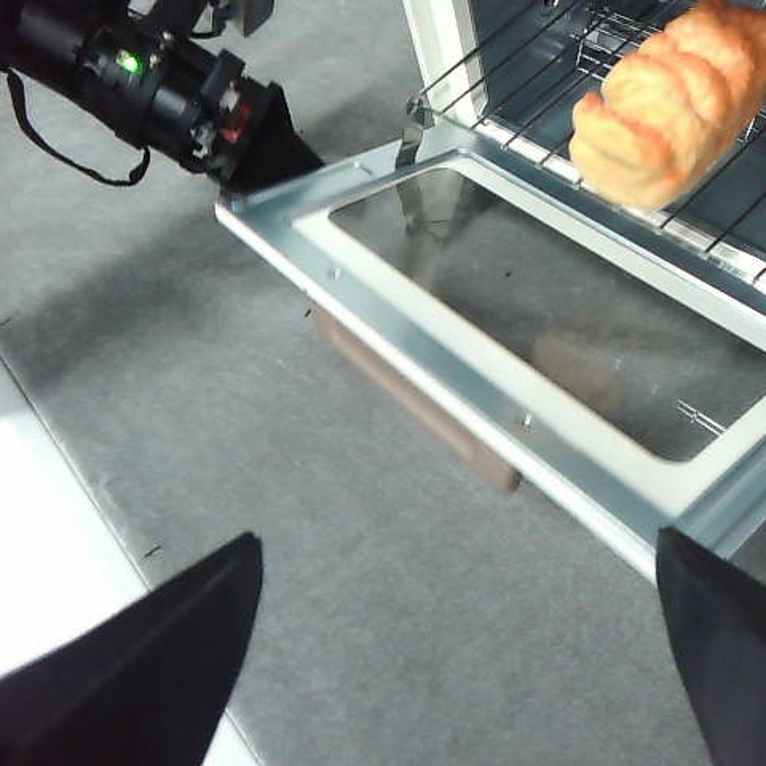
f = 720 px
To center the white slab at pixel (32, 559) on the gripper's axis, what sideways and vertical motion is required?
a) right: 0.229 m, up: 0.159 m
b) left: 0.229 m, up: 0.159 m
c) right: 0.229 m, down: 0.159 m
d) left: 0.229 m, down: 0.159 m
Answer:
d) left: 0.229 m, down: 0.159 m
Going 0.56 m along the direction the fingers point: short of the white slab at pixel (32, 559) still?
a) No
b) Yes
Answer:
a) No
